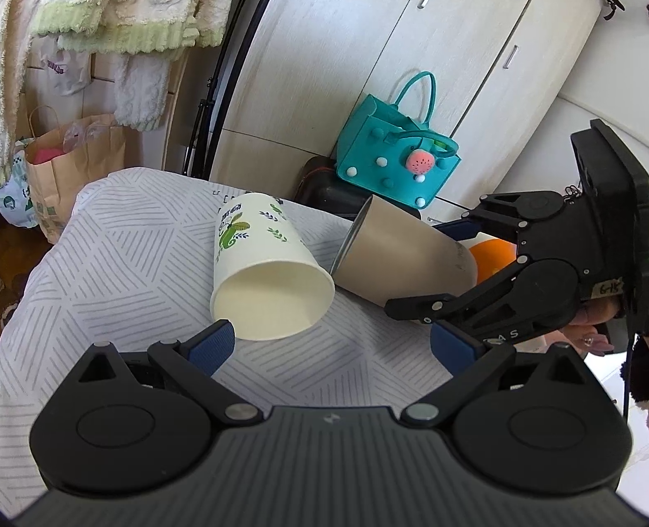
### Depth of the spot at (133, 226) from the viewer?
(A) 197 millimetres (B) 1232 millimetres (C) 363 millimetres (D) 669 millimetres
A

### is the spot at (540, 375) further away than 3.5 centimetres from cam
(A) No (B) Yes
B

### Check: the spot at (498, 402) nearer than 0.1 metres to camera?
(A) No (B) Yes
B

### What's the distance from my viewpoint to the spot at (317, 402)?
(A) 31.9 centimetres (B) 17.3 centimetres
B

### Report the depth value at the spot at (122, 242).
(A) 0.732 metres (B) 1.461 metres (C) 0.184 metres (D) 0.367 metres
C

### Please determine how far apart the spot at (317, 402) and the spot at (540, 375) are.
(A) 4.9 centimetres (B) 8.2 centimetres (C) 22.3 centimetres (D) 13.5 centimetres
D

